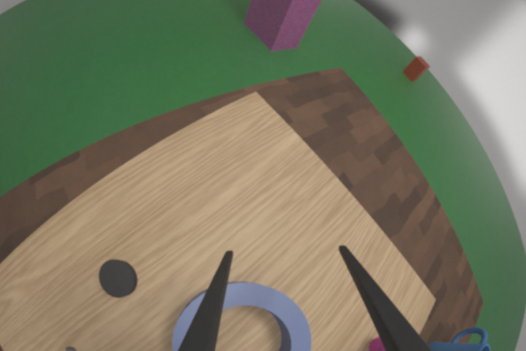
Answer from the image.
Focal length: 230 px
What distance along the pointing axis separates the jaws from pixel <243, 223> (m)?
0.075
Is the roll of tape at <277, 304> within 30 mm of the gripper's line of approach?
No.
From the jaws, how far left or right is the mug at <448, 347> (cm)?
right: 22.3
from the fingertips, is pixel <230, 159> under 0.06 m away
No.
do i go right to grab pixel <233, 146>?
No.
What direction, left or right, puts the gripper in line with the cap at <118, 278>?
left
